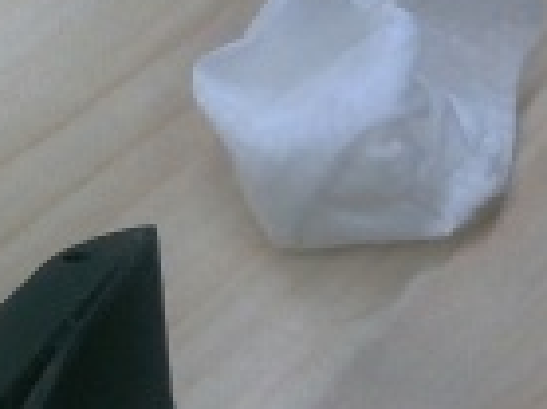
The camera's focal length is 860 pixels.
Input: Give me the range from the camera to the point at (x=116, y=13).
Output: It's about 0.196 metres away.
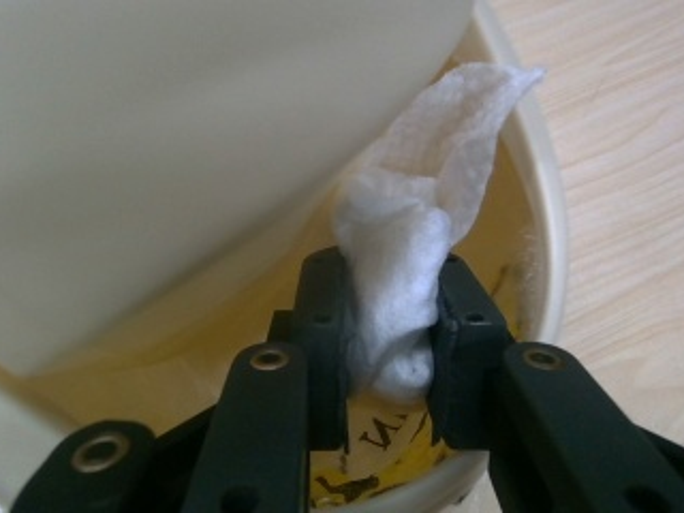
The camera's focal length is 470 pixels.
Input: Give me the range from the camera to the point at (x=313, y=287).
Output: It's about 0.088 metres away.
